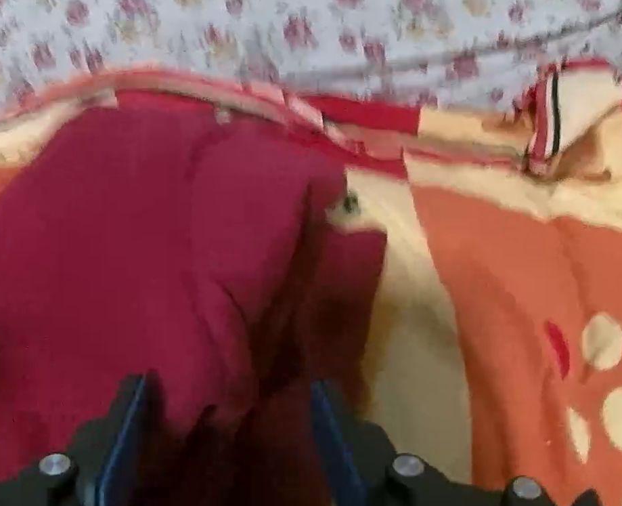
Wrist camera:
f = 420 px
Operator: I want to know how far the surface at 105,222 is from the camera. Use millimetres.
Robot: 157 mm
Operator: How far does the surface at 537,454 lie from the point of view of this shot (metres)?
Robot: 0.148 m
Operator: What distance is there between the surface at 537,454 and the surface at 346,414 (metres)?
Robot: 0.118 m
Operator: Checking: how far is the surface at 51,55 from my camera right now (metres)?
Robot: 0.322 m
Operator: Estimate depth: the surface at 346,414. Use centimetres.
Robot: 9.5 cm
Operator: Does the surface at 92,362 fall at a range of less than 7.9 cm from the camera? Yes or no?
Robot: no
